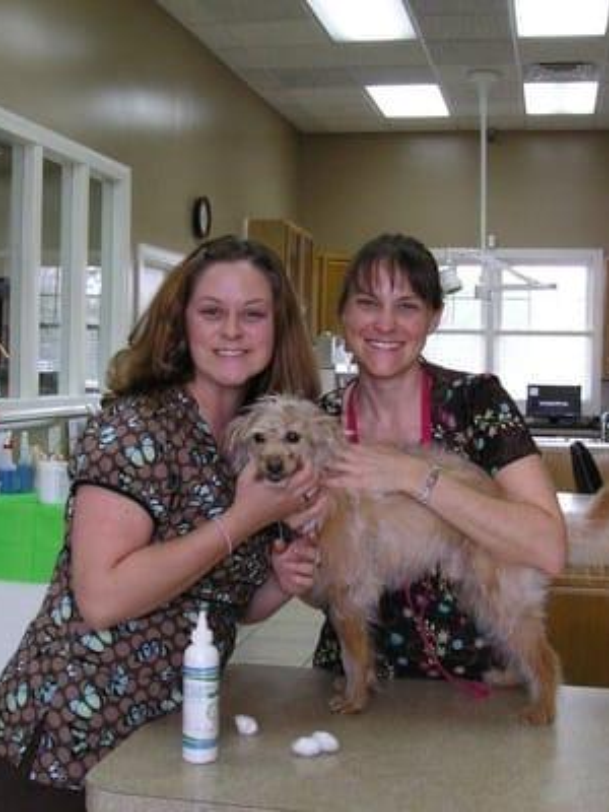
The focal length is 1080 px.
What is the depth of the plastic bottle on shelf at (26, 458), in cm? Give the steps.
Endpoints: (25, 431), (25, 493)
Actual size ≈ 25.0 cm
Size in pixels = 493 − 431 = 62 px
Distance = focal length × actual size ÷ size in pixels = 1080 × 25.0 ÷ 62 = 435.5 cm
